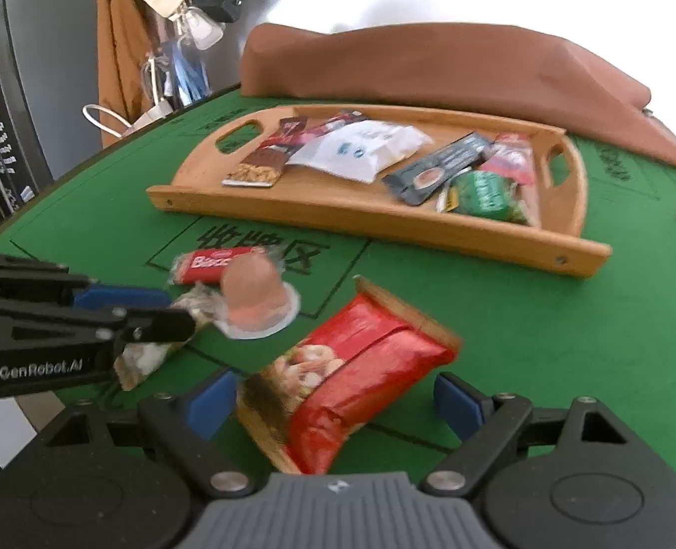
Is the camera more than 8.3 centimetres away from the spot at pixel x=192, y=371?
Yes.
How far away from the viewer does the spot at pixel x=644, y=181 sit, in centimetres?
~31.8 centimetres.
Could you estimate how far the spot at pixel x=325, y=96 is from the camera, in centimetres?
~59.4 centimetres.
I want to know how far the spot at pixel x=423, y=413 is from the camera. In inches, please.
~6.2 inches.
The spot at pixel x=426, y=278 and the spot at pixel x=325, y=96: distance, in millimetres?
~487 millimetres.
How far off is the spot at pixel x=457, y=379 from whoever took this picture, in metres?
~0.125 metres.
